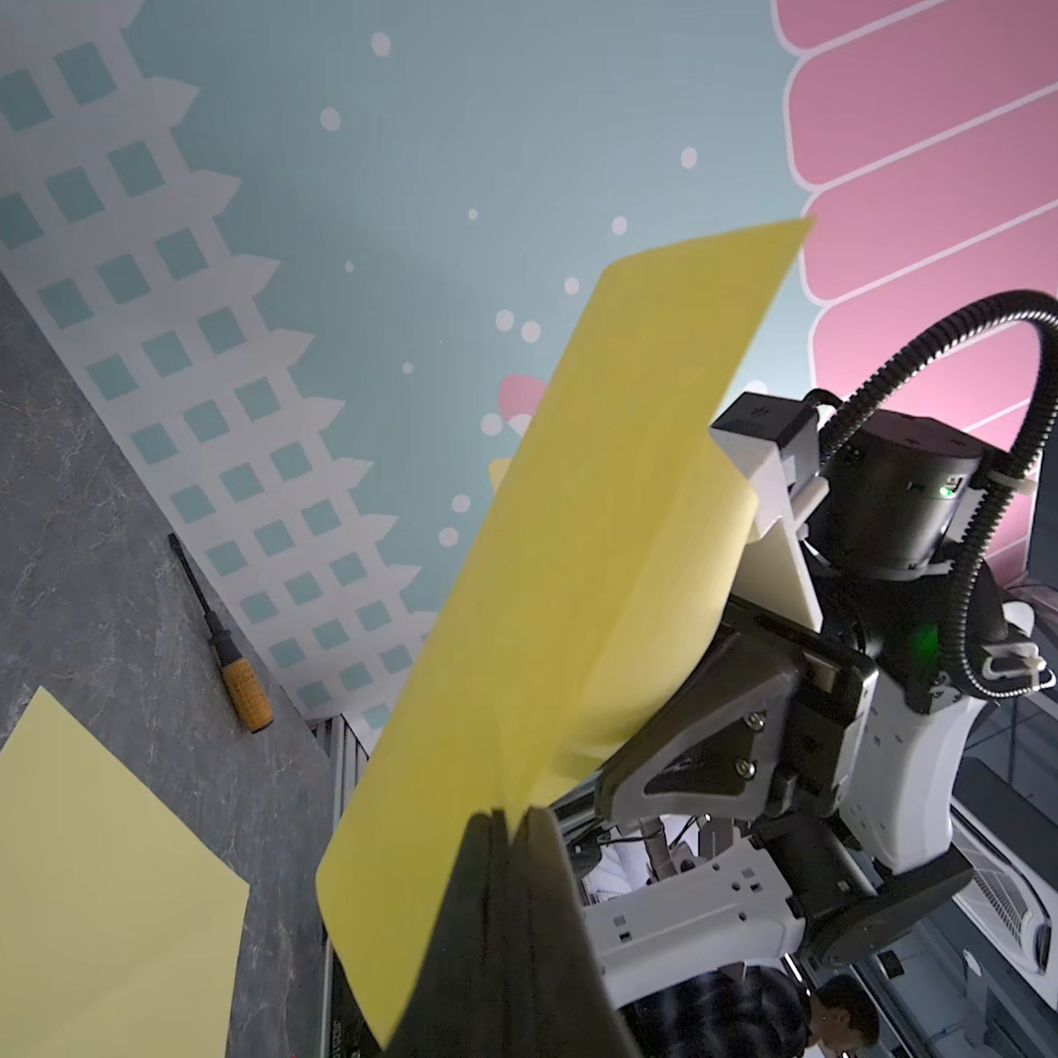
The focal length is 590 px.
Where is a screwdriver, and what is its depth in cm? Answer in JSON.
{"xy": [243, 689], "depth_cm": 46.1}
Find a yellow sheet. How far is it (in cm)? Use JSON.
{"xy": [67, 938], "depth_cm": 25.6}
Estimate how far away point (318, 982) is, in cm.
43.7
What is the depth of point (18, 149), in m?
0.434
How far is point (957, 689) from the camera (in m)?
0.293
